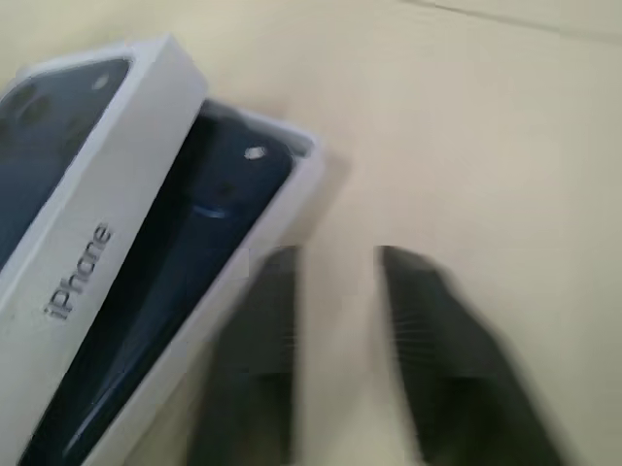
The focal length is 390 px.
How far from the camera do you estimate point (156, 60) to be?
128 millimetres

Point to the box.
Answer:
[296, 153]

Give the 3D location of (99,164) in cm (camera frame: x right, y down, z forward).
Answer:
(-6.0, -2.0, 11.0)

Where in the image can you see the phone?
[209,244]

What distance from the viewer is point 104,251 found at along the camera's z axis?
11.3 centimetres

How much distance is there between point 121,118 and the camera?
117mm

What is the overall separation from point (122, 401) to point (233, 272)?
0.047m

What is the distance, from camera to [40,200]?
0.108m

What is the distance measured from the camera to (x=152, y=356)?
0.111 meters

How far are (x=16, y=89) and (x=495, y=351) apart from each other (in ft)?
0.643

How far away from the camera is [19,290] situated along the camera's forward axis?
0.096 m

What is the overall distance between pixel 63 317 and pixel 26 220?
0.029 m

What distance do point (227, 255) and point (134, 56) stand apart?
0.077 metres

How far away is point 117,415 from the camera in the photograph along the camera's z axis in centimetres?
10.5

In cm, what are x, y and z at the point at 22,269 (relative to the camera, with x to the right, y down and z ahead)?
(-7.2, 0.9, 9.6)

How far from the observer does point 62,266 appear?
10.4cm
